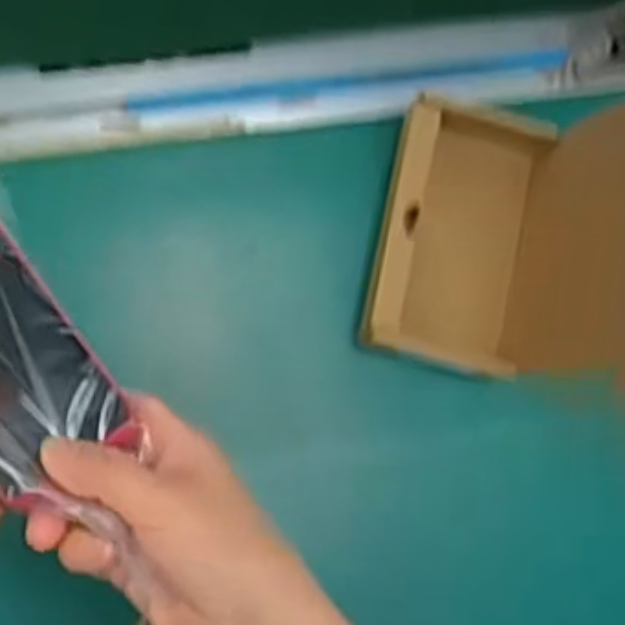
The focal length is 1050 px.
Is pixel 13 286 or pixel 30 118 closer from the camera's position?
pixel 13 286

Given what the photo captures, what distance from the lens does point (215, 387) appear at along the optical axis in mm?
550

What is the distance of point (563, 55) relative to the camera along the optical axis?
60.1cm

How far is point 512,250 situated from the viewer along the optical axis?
0.573m

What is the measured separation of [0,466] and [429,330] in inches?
9.36

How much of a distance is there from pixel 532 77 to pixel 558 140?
0.170ft

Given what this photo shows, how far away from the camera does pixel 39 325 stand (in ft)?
1.352

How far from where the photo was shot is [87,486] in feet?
1.253

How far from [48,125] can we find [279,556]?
268 millimetres

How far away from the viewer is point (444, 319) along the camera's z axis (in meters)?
0.550

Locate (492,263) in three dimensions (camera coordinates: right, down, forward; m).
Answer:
(0.094, -0.026, 0.569)

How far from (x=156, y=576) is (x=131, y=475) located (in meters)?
0.038

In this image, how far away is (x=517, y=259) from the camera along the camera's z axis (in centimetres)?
57.2

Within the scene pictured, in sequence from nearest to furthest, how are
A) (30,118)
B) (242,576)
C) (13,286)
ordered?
1. (242,576)
2. (13,286)
3. (30,118)

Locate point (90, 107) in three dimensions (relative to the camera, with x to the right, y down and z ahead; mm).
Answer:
(-115, -106, 538)

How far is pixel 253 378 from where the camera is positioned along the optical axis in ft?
1.812

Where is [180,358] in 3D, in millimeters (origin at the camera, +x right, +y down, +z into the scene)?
(-69, 24, 547)

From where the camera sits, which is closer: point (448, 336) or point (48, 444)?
point (48, 444)

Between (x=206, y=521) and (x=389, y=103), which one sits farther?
(x=389, y=103)

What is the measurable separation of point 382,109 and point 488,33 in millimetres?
89

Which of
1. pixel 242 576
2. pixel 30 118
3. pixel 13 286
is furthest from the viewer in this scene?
pixel 30 118

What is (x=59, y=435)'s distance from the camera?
399 millimetres

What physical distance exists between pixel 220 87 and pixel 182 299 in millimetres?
114
